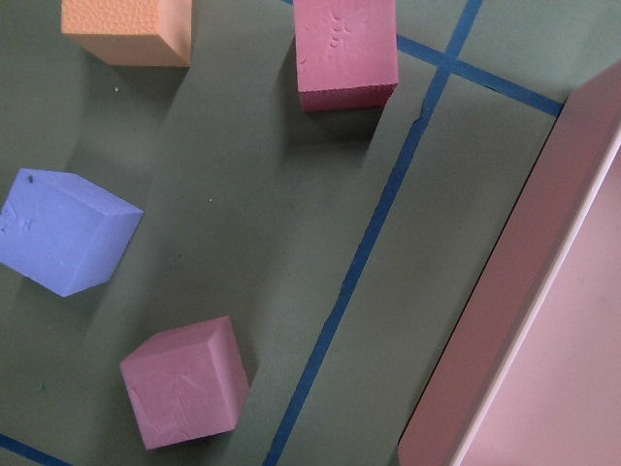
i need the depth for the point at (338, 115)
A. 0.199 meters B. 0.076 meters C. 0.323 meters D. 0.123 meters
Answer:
C
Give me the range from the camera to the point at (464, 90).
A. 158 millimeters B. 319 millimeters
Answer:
B
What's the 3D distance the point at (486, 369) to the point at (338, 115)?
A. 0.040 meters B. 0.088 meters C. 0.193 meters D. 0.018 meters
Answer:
C
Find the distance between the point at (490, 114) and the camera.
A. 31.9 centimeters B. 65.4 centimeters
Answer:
A
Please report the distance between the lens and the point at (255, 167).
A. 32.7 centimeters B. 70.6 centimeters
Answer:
A
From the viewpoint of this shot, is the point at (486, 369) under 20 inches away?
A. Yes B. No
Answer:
A
